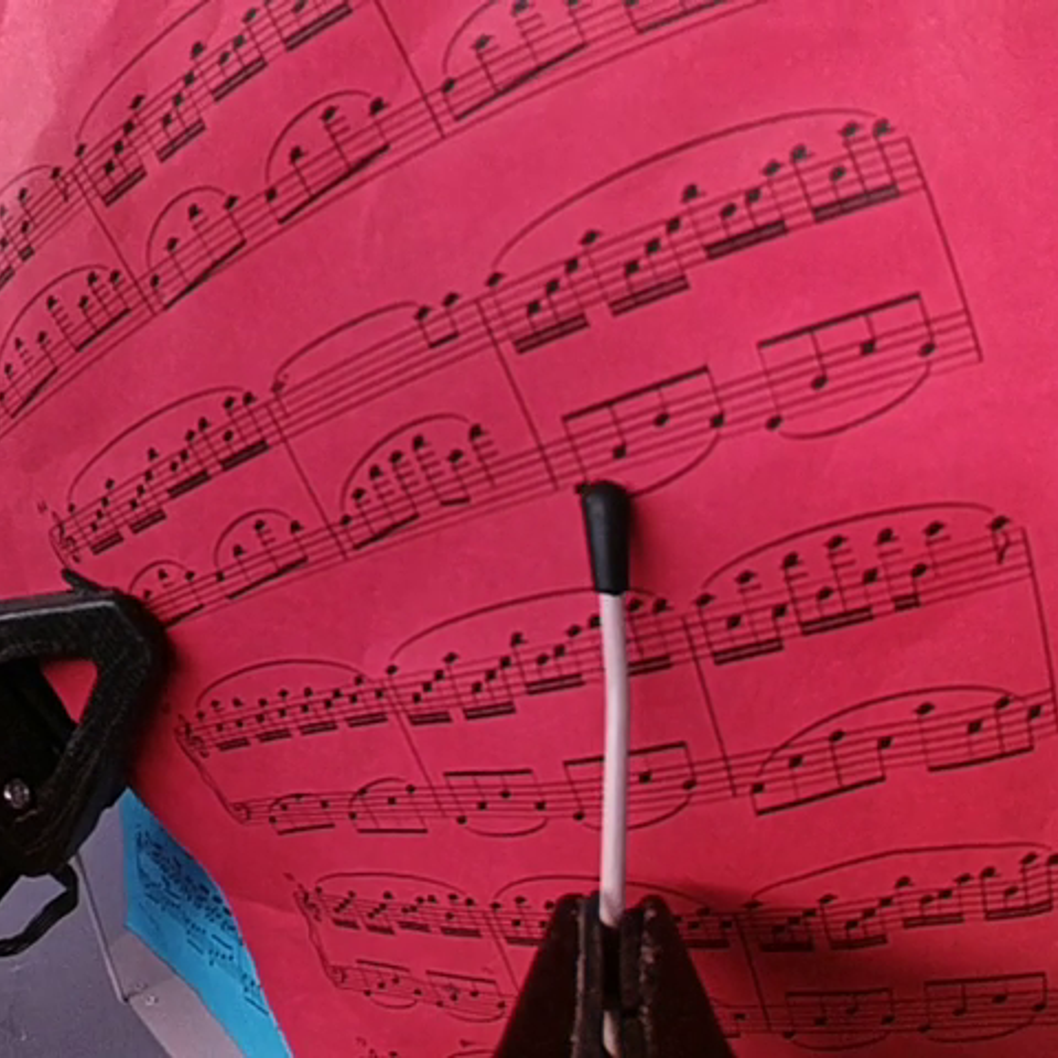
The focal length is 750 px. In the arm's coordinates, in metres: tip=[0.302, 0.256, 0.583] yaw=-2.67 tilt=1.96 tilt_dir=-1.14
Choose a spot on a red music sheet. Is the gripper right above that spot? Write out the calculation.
Red music sheet: at (285, 298)
Spot straight below the gripper: (613, 924)
Gap right in the image ≈ -0.034 m
Gap up in the image ≈ -0.002 m
Image right, in the arm's axes = (cos(yaw), sin(yaw)) = (cos(-2.67), sin(-2.67)) = (-0.891, -0.454)
Image up, in the arm's axes = (-sin(yaw), cos(yaw)) = (0.454, -0.891)
Move = gap right × image right + gap up × image up = -0.034 × (-0.891, -0.454) + (-0.002) × (0.454, -0.891) = (0.029, 0.017) m
Goal = tip + move = (0.302, 0.256) + (0.029, 0.017) = (0.331, 0.273) m
Length of the move = √(0.029² + 0.017²) = 0.034 m
Lined up (within 0.02 m)? 0.034 ≥ 0.02, so no
